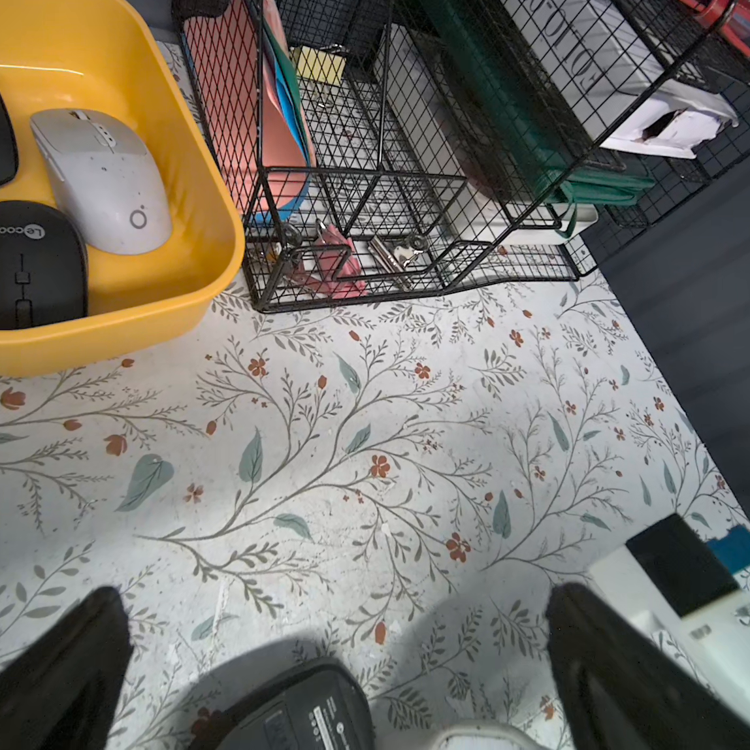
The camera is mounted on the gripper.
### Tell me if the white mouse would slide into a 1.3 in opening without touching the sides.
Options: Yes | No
No

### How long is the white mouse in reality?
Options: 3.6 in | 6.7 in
3.6 in

